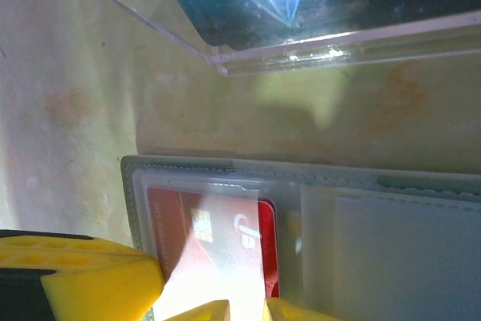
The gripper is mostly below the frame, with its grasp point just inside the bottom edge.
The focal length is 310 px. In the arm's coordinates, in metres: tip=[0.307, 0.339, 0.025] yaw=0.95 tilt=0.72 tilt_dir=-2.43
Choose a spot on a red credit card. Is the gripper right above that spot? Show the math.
Red credit card: at (224, 232)
Spot straight below the gripper: (256, 307)
Offset right in the picture ≈ -0.011 m
Offset up in the picture ≈ 0.023 m
Picture right, in the arm's axes = (cos(yaw), sin(yaw)) = (cos(0.95), sin(0.95)) = (0.582, 0.813)
Picture up, in the arm's axes = (-sin(yaw), cos(yaw)) = (-0.813, 0.582)
Move = offset right * picture right + offset up * picture up = -0.011 * (0.582, 0.813) + 0.023 * (-0.813, 0.582) = (-0.025, 0.004) m
Goal = tip + move = (0.307, 0.339) + (-0.025, 0.004) = (0.282, 0.343) m
Length of the move = sqrt((-0.025)^2 + 0.004^2) = 0.025 m
Lined up (within 0.02 m)? 0.025 >= 0.02, so no
